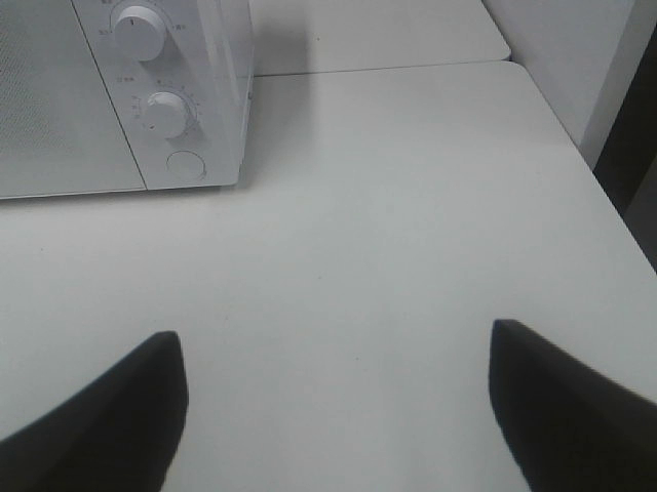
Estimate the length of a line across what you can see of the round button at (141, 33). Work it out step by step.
Actual size: about 3.9 cm
Opposite edges: (114, 33), (166, 33)
Size in the image = 166 - 114 = 52 px
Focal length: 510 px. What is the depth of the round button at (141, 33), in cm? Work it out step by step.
Distance = focal length * actual size / size in the image = 510 * 3.9 / 52 = 38.2 cm
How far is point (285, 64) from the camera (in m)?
0.73
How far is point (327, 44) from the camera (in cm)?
77.1
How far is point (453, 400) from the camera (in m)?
0.38
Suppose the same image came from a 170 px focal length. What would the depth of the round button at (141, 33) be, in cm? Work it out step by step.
Distance = focal length * actual size / size in the image = 170 * 3.9 / 52 = 12.8 cm
